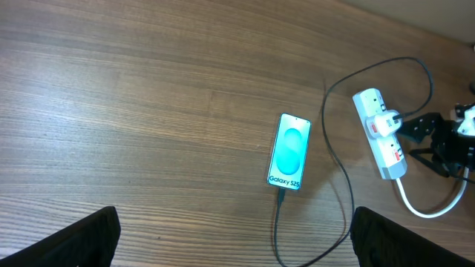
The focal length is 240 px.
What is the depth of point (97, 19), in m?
0.421
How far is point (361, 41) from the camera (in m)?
0.580
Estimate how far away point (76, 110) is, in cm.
39.4
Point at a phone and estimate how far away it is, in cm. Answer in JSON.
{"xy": [289, 152], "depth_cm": 48.2}
